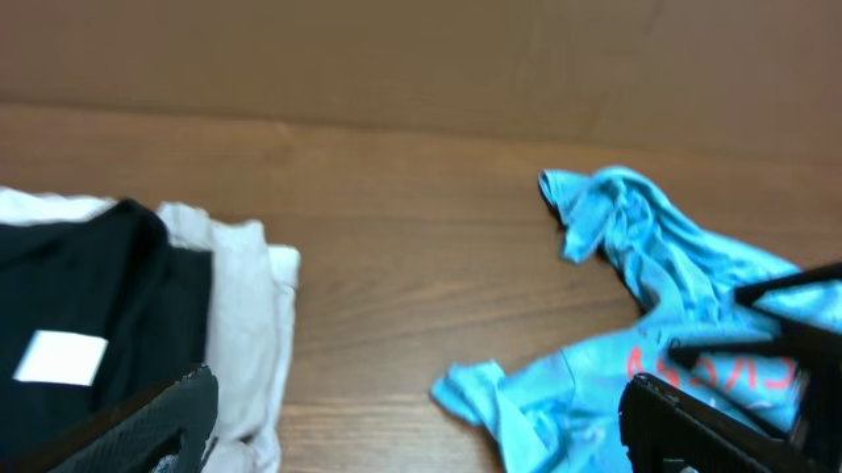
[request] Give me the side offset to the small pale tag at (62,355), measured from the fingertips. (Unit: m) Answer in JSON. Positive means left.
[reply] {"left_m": 0.198}
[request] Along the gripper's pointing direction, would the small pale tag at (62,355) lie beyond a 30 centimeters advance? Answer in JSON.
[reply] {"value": false}
